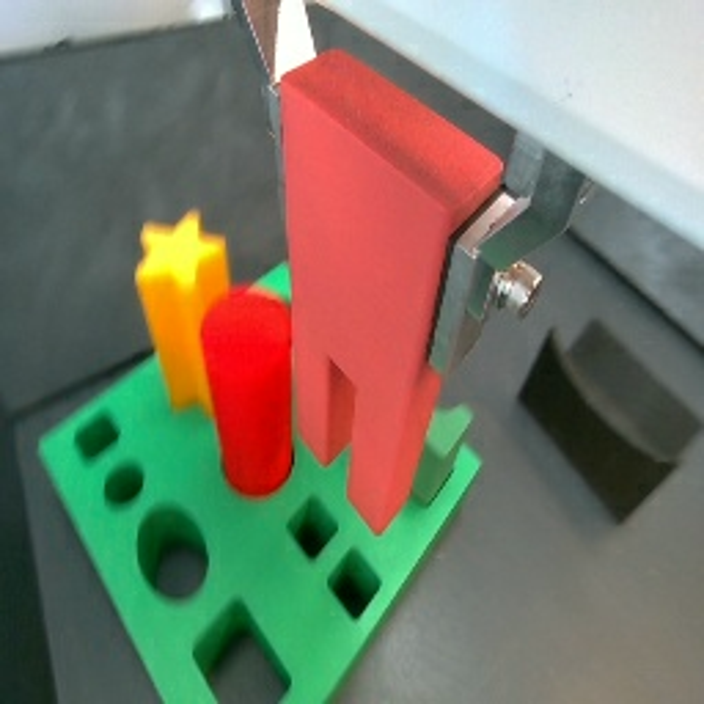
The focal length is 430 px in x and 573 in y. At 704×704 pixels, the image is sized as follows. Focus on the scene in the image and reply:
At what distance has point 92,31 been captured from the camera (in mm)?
740

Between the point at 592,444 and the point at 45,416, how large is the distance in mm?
474

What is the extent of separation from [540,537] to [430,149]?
0.32 m

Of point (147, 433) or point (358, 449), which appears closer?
point (358, 449)

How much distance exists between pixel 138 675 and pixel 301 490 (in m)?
0.14

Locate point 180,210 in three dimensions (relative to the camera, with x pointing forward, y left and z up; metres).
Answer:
(0.416, 0.159, 0.105)

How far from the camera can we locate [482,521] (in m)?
0.36

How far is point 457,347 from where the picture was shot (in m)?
0.13

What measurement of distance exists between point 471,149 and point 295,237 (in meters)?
0.07

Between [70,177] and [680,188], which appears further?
[70,177]

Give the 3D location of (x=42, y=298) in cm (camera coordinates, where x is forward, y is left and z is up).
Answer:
(36.7, 25.9, 3.7)

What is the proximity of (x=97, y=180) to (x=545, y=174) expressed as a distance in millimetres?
403

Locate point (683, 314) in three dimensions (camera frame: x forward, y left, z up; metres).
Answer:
(0.487, -0.388, 0.035)

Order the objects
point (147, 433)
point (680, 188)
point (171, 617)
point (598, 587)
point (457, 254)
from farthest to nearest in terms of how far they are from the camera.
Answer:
point (598, 587) → point (147, 433) → point (171, 617) → point (457, 254) → point (680, 188)

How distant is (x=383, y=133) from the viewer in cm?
11.8

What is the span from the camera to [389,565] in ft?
0.93

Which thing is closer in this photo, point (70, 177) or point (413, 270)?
point (413, 270)

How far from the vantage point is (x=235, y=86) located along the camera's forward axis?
0.43 meters

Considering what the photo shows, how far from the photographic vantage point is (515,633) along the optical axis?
31.4 centimetres

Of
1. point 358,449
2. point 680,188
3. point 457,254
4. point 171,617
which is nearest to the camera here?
point 680,188

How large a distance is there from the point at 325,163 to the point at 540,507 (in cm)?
32.8

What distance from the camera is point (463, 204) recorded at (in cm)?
10.6

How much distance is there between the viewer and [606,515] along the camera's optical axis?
1.211ft
